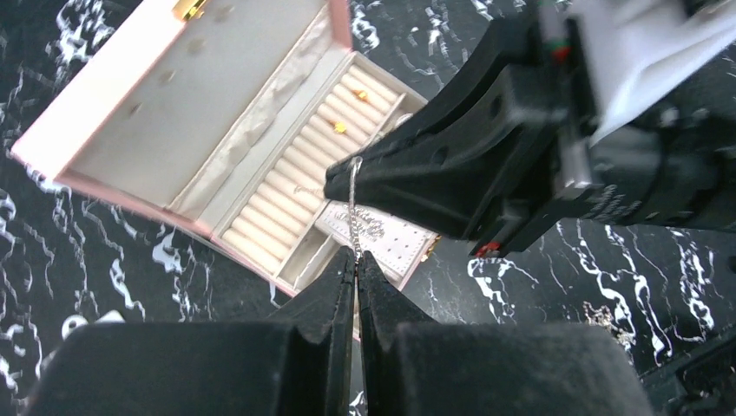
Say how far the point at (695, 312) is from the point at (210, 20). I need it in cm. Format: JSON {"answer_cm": 63}
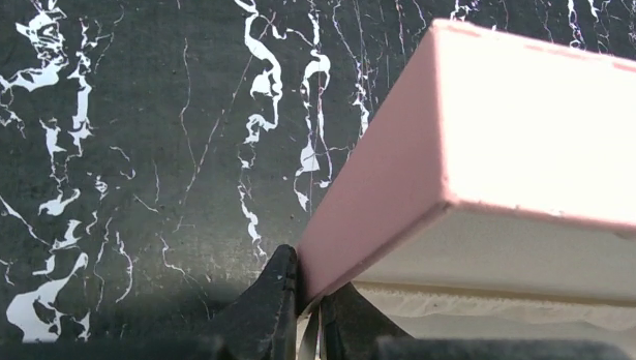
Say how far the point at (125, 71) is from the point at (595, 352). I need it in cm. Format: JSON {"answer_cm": 30}
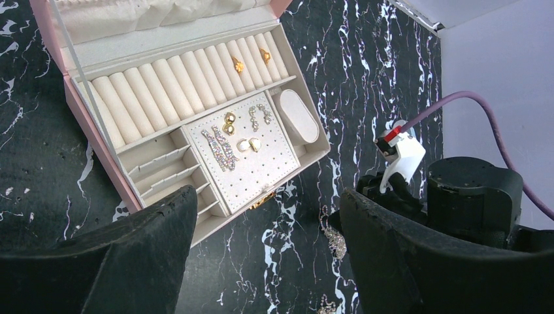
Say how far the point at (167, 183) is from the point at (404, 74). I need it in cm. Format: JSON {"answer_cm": 59}
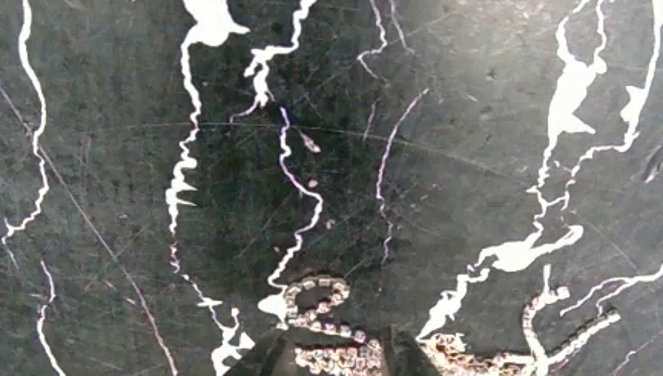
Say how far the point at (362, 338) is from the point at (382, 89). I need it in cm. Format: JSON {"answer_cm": 7}
